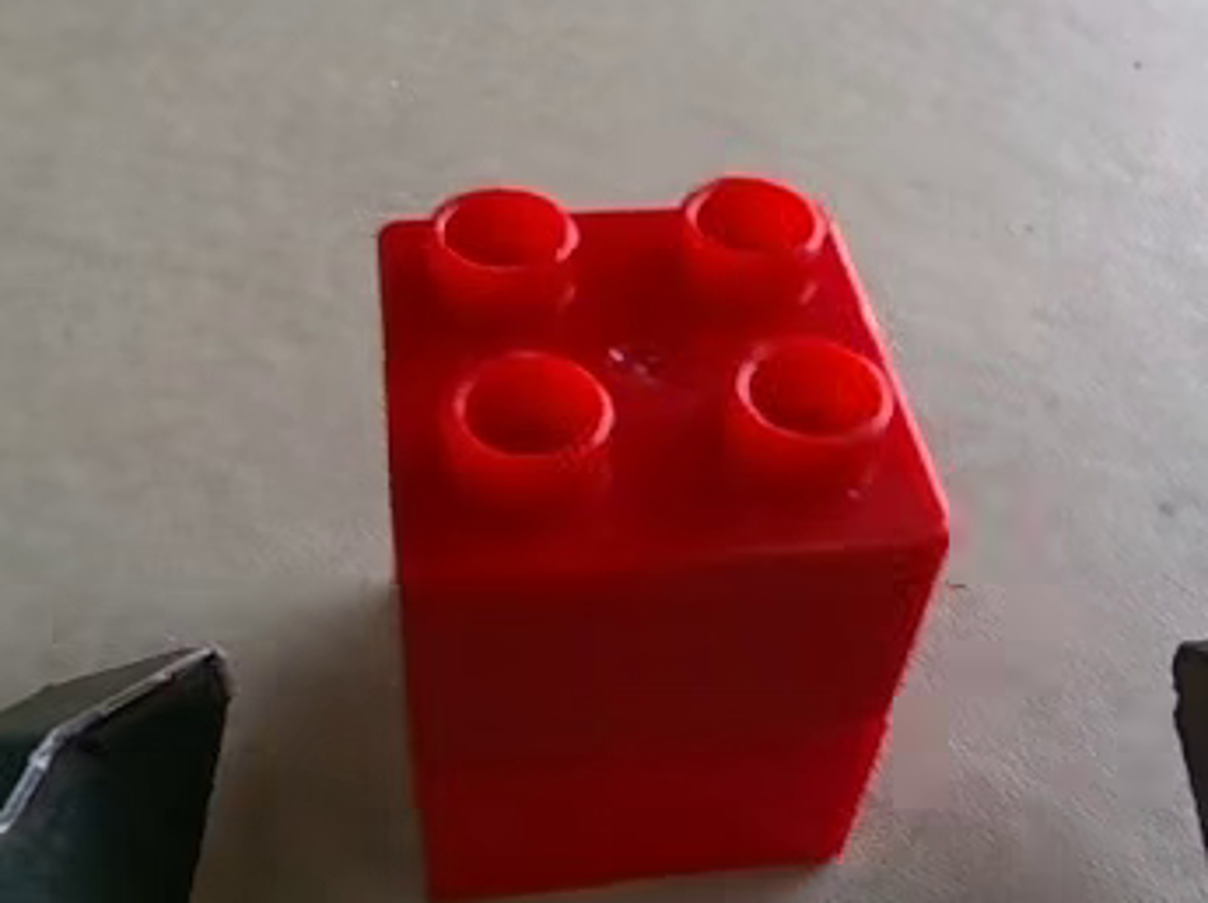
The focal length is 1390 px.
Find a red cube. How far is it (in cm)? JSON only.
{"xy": [649, 526], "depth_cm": 7.8}
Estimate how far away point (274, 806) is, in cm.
10.5
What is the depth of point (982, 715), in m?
0.114
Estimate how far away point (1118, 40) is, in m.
0.184
